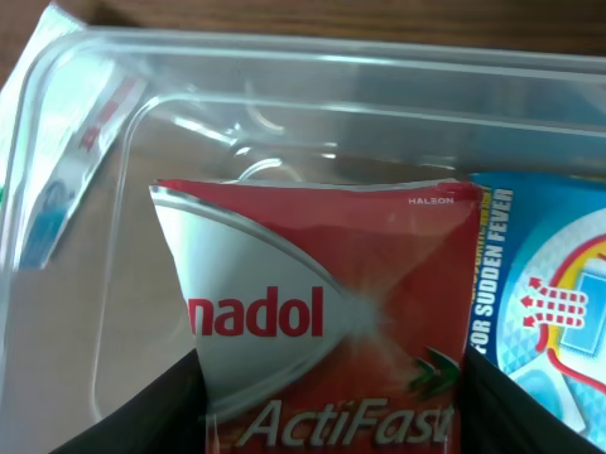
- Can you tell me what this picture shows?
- A dark gripper holds a red and white ActiFast packet at a clear plastic container, with a blue package marked for sudden fever to the right, a white packet at the left and a brown wood-like surface behind.
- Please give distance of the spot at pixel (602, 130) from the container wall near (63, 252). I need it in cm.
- A string stretched from the spot at pixel (602, 130) to the container wall near (63, 252) would measure 26.4 centimetres.
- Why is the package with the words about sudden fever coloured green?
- The package mentioning sudden fever is actually mainly blue, not green.
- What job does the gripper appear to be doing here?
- It seems to be holding a red and white medicine packet over a clear plastic container, either placing it in or lifting it out.
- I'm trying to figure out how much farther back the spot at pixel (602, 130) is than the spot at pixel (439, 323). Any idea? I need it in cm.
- The camera's distance to the spot at pixel (602, 130) is greater than its distance to the spot at pixel (439, 323) by 8.6 centimetres.
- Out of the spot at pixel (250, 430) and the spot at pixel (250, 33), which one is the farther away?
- Of the spot at pixel (250, 430) and the spot at pixel (250, 33), the more distant from the viewpoint is the spot at pixel (250, 33).
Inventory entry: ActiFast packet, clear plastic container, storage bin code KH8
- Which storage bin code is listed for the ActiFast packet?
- Bin code KH8
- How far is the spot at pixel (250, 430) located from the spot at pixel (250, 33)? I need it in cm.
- The spot at pixel (250, 430) and the spot at pixel (250, 33) are 18.2 centimetres apart.
